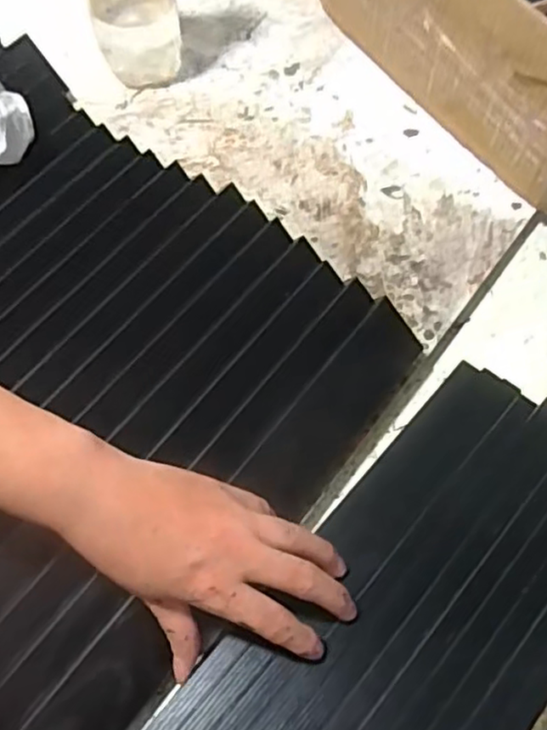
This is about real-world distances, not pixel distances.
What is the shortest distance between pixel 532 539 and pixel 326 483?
142 mm

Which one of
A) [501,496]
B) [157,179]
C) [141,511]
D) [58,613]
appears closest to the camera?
[141,511]

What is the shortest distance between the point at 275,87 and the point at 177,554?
0.484 m

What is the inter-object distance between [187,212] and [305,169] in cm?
13.2

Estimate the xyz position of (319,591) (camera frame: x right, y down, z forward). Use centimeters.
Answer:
(2.5, 12.6, 34.3)

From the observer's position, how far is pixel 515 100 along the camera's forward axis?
56.0 cm

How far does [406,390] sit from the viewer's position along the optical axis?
512mm

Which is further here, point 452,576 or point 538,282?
point 538,282

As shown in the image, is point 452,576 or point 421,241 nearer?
point 452,576

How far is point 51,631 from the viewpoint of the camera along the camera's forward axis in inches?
14.42

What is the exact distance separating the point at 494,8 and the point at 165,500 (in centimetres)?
42.9

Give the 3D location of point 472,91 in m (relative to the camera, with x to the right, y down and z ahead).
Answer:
(0.164, -0.213, 0.592)

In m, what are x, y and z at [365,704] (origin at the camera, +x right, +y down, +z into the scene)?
(0.053, 0.195, 0.345)

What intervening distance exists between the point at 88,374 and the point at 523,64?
0.388 m

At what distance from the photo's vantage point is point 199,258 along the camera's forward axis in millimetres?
510

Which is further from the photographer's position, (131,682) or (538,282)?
(538,282)

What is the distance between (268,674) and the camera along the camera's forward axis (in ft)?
1.163

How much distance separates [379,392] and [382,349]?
30mm

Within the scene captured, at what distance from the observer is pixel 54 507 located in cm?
31.7

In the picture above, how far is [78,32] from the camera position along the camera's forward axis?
0.704 meters

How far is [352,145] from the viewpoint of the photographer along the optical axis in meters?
0.631

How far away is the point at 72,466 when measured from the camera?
32.3 cm

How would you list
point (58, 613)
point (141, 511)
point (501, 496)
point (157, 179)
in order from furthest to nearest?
1. point (157, 179)
2. point (501, 496)
3. point (58, 613)
4. point (141, 511)
